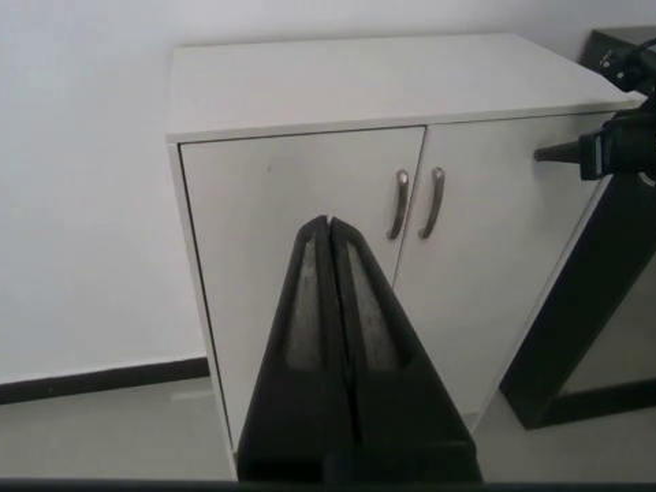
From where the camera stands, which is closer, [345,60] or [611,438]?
[345,60]

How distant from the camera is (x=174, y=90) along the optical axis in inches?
20.17

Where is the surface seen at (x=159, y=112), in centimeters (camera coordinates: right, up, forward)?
(-26.8, 21.1, 69.1)

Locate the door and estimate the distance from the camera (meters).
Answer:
[499, 260], 0.699 meters

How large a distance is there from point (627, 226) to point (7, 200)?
1.071m

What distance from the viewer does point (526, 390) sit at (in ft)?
3.668

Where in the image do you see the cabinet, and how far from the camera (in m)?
(267, 219), 0.531 m

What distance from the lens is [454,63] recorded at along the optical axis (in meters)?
0.635

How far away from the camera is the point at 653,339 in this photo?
98.1 centimetres

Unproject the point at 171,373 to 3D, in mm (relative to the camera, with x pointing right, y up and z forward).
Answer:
(-395, -323, 1092)

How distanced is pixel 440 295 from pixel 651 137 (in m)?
0.346

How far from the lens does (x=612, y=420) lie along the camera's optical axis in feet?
3.887

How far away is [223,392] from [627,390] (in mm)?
974

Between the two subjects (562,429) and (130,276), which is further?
(562,429)

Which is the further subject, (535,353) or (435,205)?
(535,353)

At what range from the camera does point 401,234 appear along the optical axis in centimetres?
61.0

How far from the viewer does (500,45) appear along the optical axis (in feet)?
2.340

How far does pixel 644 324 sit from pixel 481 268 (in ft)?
1.537

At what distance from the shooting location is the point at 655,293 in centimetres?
85.9
